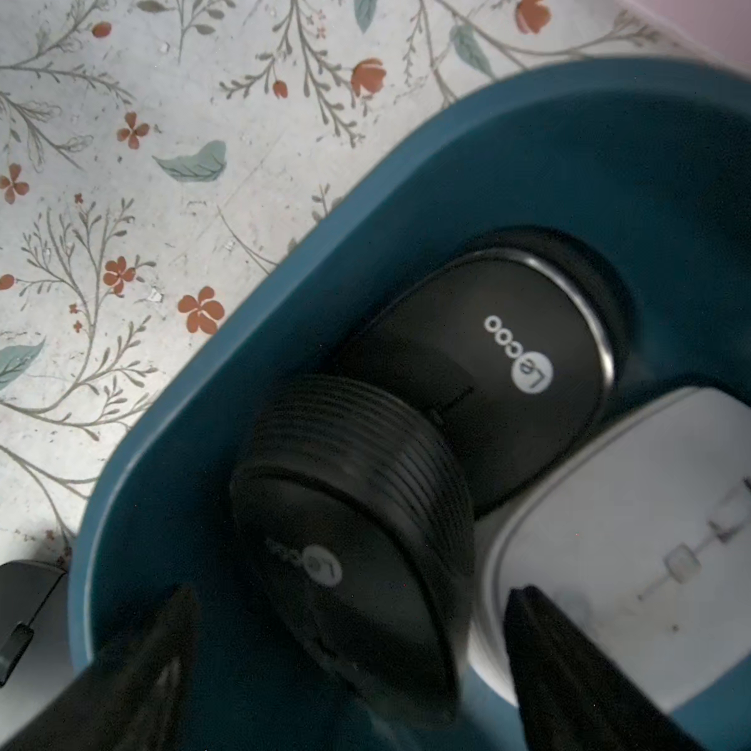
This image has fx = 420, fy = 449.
Determine if the end effector, advanced 0.36 in along its pointing direction, would still be short of the grey mouse. Write 1 for yes and 0 for no.
=> 1
Left or right of the claw is the grey mouse?
=> Left.
vertical distance from gripper axis to the grey mouse (end-effector frame)?
=> Down 2 in.
